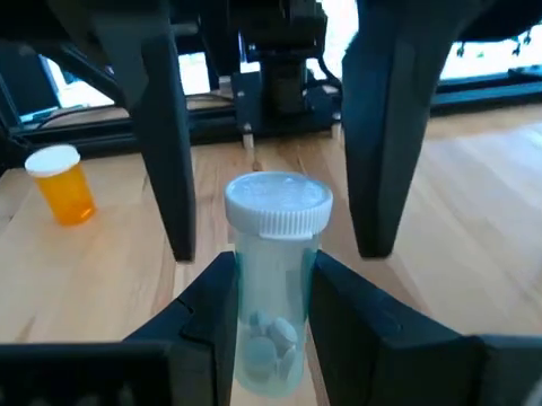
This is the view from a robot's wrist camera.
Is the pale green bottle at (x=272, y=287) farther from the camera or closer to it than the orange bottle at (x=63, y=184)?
Closer.
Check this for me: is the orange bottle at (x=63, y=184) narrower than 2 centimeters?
No.
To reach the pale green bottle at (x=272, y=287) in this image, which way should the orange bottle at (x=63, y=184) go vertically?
Down.
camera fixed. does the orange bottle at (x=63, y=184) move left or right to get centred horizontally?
Right.
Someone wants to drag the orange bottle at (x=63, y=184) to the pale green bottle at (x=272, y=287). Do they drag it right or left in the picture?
Right.
